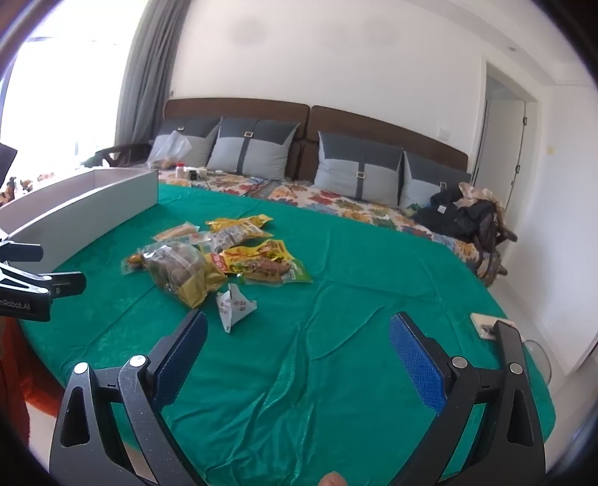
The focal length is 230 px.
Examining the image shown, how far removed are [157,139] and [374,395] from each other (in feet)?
6.476

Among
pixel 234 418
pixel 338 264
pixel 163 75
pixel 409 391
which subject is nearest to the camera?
pixel 234 418

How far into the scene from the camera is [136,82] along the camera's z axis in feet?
3.980

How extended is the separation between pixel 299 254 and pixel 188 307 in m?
0.252

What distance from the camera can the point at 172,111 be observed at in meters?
1.515

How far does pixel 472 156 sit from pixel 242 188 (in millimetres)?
1766

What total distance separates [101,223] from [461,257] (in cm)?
140.3

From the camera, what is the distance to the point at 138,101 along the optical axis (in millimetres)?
1333

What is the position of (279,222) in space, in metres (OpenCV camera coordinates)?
(-0.043, -0.065, 0.595)

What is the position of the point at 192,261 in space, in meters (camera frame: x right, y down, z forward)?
(-0.134, 0.019, 0.278)

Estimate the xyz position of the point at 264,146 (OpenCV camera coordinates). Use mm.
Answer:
(-202, -648, 1377)

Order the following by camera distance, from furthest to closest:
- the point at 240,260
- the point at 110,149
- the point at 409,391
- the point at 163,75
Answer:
the point at 163,75
the point at 110,149
the point at 240,260
the point at 409,391

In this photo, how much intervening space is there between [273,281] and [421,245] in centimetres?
50.8

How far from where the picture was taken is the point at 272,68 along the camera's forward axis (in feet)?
4.474

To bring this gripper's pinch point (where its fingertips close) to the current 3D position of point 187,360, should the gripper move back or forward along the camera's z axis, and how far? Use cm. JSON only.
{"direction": "back", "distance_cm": 4.8}

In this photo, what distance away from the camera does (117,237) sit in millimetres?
379

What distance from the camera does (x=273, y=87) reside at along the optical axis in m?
1.422

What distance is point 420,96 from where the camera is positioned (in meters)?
1.274

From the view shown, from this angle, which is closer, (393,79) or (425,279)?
(425,279)

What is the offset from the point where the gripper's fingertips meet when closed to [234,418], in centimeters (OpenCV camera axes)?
(-5.6, 11.5, 2.9)

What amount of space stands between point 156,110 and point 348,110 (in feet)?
5.432

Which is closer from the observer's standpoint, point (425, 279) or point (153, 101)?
point (425, 279)

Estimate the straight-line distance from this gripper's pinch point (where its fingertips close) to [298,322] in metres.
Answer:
0.171

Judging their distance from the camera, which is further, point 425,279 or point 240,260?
point 425,279

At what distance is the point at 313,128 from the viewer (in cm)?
145.1

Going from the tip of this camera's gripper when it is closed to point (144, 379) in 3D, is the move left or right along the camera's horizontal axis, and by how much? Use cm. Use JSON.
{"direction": "left", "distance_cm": 5.2}

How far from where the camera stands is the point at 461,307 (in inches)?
14.46
